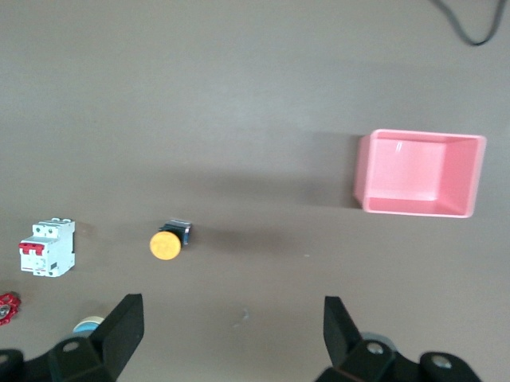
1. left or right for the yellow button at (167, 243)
left
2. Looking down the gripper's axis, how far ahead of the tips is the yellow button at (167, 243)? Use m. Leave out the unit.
0.238
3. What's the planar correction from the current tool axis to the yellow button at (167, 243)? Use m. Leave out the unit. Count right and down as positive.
-0.104, 0.034
